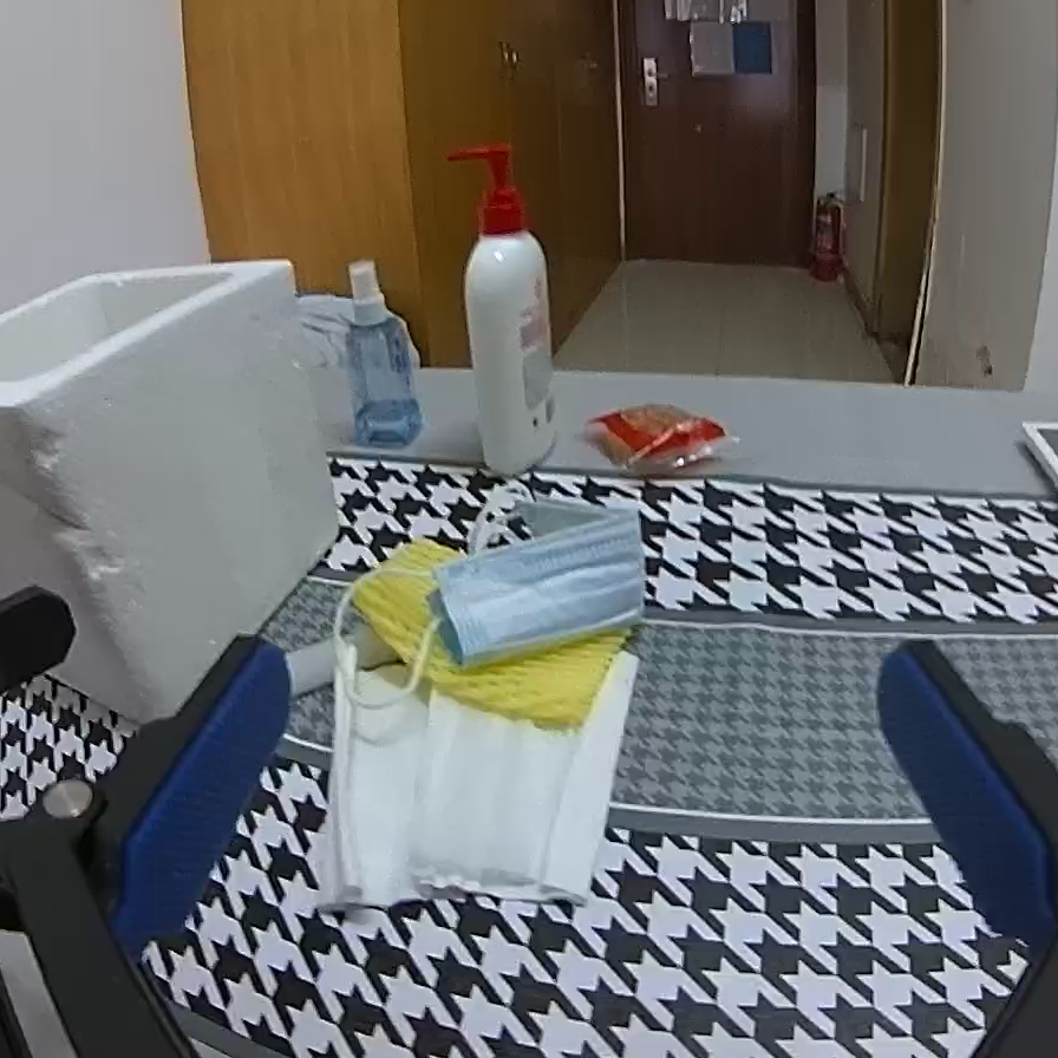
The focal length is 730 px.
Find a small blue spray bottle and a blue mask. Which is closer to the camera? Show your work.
Small blue spray bottle: pixel (387, 413), depth: about 49.3 cm
Blue mask: pixel (578, 579), depth: about 30.2 cm
Compare the depths: 30.2 < 49.3
Closer to the camera: blue mask
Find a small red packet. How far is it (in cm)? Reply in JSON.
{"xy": [650, 439], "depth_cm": 44.3}
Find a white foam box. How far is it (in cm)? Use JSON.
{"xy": [131, 429], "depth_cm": 23.8}
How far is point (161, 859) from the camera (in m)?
0.063
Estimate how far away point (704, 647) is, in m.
0.310
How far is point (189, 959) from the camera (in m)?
0.169
